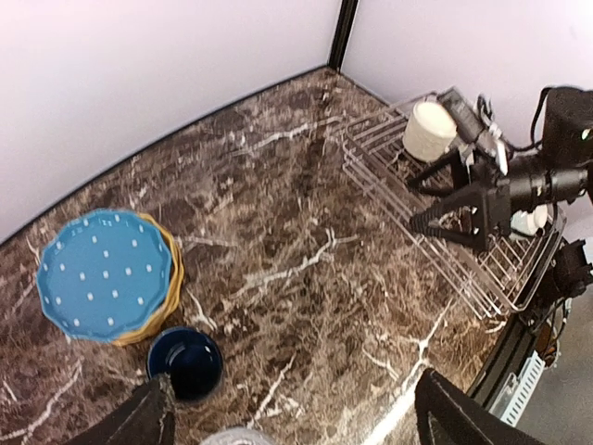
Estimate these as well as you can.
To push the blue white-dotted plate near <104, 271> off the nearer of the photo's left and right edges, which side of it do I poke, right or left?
right
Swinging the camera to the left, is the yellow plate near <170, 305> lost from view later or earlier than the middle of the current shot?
later
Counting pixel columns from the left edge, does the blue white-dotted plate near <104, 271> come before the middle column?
yes
